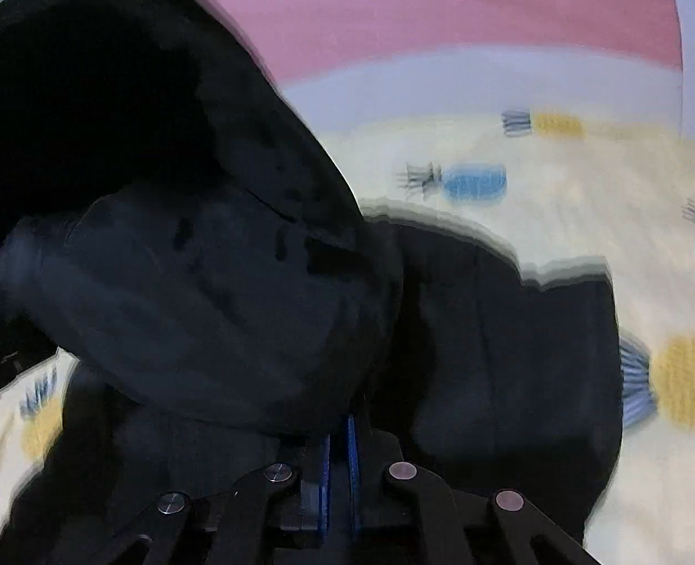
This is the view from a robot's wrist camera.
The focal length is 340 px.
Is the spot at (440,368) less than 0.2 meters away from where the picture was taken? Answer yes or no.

yes

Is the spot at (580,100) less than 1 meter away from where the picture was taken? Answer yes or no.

yes

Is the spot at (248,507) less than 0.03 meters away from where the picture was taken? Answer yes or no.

no

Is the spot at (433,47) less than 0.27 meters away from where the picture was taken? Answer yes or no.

no

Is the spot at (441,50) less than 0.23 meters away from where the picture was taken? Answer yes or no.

no

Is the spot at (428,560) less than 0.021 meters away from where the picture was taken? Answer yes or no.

no

